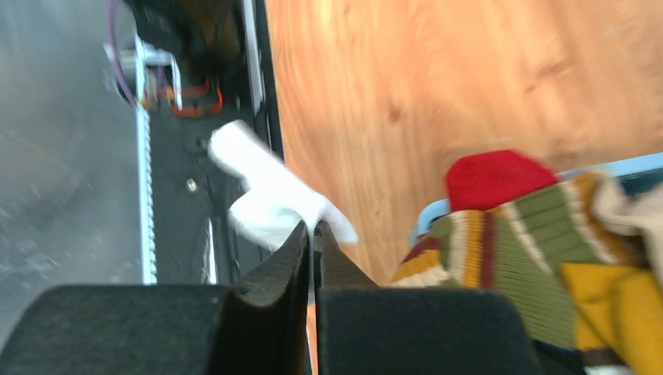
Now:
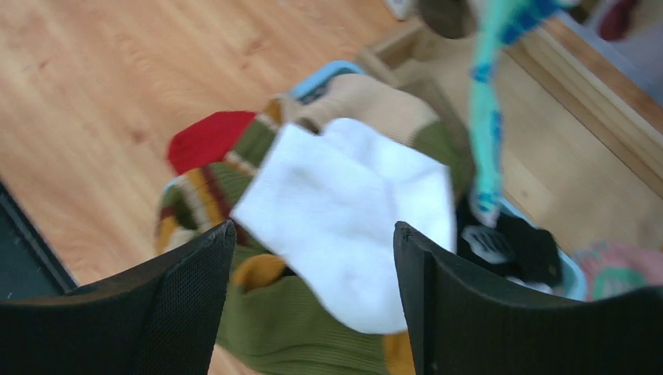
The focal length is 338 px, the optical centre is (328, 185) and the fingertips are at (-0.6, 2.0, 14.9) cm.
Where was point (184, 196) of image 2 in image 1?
[453, 232]
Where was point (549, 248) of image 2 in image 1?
out of view
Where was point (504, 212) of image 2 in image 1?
out of view
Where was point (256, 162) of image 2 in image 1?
[531, 231]
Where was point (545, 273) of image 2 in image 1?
out of view
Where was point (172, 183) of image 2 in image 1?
[450, 215]
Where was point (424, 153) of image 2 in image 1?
out of view
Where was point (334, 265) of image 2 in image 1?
out of view
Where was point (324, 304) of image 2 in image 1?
out of view
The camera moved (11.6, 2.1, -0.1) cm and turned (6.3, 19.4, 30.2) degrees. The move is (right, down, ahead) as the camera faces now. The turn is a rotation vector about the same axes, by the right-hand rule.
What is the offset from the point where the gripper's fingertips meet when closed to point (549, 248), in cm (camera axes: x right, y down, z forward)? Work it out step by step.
In image 1: out of view, so can't triangulate
Depth by eye ≈ 26.4 cm
Right of the camera ≈ 17.5 cm
Down from the camera ≈ 4.9 cm
From the fingertips = (right, down, depth) - fingertips = (17.5, 4.9, 26.4) - (-0.6, 2.0, 14.9) = (18.1, 2.9, 11.5) cm
If I closed now, would that point be between the fingertips? no
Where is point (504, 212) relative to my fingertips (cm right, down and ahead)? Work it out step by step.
In image 1: out of view, so can't triangulate
Depth by eye ≈ 29.4 cm
Right of the camera ≈ 15.5 cm
Down from the camera ≈ 2.3 cm
From the fingertips = (right, down, depth) - fingertips = (15.5, 2.3, 29.4) - (-0.6, 2.0, 14.9) = (16.1, 0.3, 14.5) cm
If I closed now, would that point be between the fingertips? no
